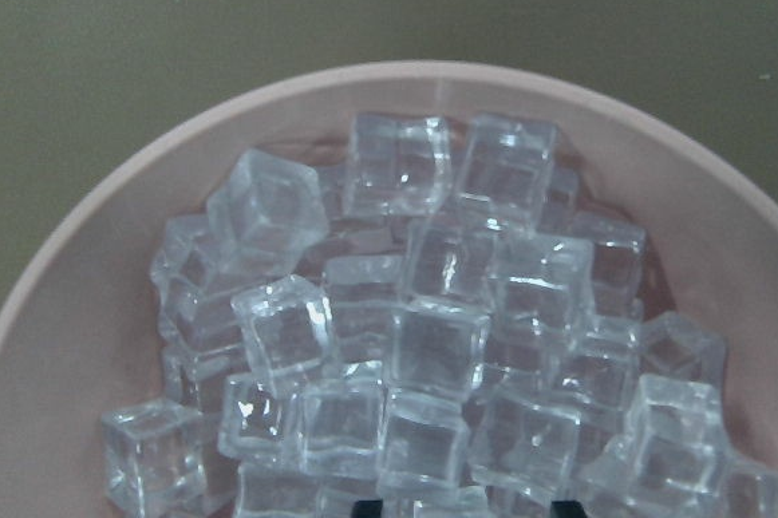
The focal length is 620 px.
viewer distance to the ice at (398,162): 15 cm
